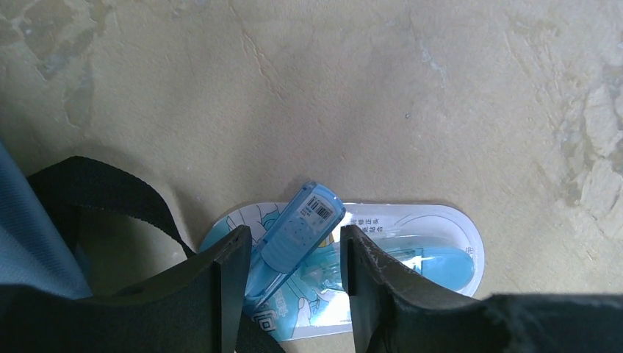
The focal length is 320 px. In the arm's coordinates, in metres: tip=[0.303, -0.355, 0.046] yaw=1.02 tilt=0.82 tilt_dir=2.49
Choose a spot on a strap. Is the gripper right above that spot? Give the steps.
Strap: at (78, 184)
Spot straight below the gripper: (298, 228)
Error right in the picture ≈ -0.099 m
Error up in the picture ≈ 0.023 m
Picture right, in the arm's axes = (cos(yaw), sin(yaw)) = (cos(1.02), sin(1.02)) = (0.523, 0.852)
Picture up, in the arm's axes = (-sin(yaw), cos(yaw)) = (-0.852, 0.523)
Move = error right · picture right + error up · picture up = -0.099 · (0.523, 0.852) + 0.023 · (-0.852, 0.523) = (-0.071, -0.072) m
Target = tip + move = (0.303, -0.355) + (-0.071, -0.072) = (0.232, -0.427) m
Length of the move = √((-0.071)² + (-0.072)²) = 0.101 m
Lined up (within 0.02 m)? 0.101 ≥ 0.02, so no
